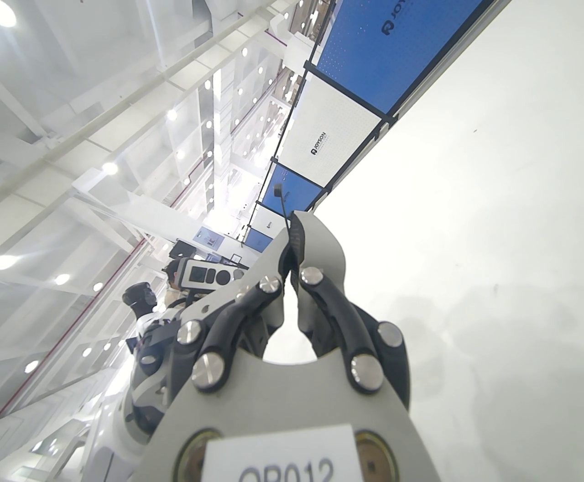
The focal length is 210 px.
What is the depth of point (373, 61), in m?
1.915
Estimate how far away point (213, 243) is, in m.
5.398
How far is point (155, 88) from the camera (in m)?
5.803
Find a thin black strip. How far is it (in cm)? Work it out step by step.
Pixel: (309, 67)
Endpoints: (304, 64), (390, 120)
Span in pixels = √((390 − 304)² + (120 − 64)²) = 103 px
Real span ≈ 108.7 cm
Distance from the camera = focal length × real span ÷ span in pixels = 210 × 108.7 ÷ 103 = 221.6 cm
